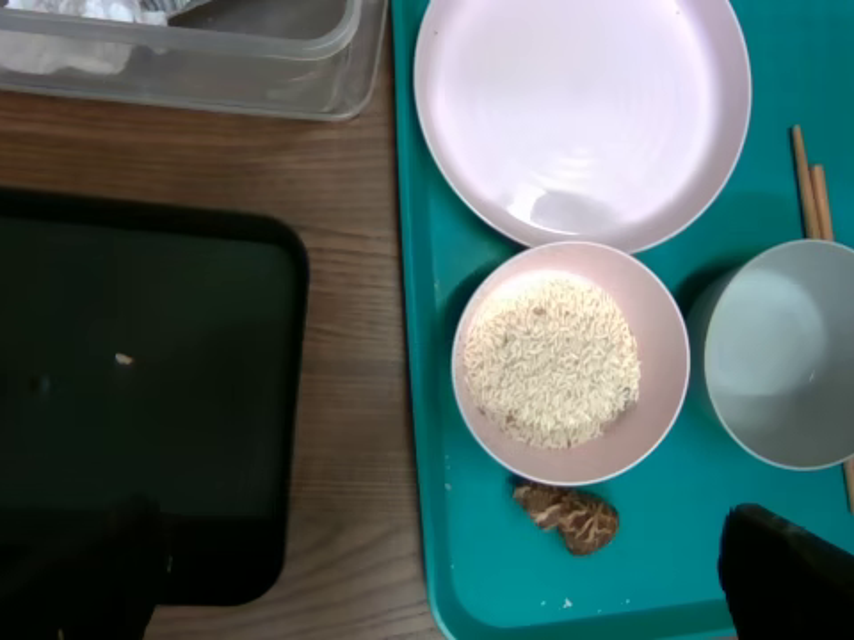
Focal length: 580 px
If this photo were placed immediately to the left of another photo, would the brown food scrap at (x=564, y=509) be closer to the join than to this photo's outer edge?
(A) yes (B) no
(A) yes
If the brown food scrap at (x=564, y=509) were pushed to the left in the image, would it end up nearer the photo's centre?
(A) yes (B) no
(A) yes
